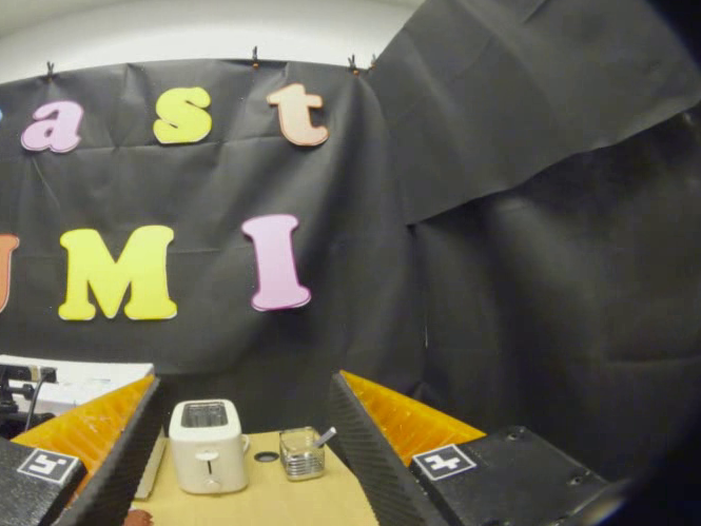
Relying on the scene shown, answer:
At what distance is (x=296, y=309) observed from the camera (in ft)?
3.18

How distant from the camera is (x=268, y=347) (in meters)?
0.92

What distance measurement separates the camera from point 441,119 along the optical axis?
2.967 ft

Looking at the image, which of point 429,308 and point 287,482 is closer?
point 287,482

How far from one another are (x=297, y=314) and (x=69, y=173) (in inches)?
34.81

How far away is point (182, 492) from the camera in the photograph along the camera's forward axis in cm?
44.6

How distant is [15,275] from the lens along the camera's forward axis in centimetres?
62.4

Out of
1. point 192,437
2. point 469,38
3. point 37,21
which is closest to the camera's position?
point 192,437

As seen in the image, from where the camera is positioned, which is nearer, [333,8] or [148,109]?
[148,109]

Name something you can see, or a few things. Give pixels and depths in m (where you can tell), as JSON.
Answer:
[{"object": "reddish-brown food", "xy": [133, 524]}, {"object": "small glass container", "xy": [299, 452]}, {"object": "toaster", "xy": [208, 445], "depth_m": 0.464}]

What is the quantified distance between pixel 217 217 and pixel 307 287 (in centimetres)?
35.4

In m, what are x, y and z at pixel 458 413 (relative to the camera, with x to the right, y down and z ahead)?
(0.363, 0.493, 0.891)

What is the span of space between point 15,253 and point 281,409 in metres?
0.99

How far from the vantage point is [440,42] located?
80.5cm

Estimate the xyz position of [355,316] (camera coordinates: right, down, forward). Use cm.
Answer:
(2.2, 18.4, 103.0)

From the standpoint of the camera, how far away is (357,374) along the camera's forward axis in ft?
3.29

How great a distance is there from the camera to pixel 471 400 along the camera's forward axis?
0.85 metres

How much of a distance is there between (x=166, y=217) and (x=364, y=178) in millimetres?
659
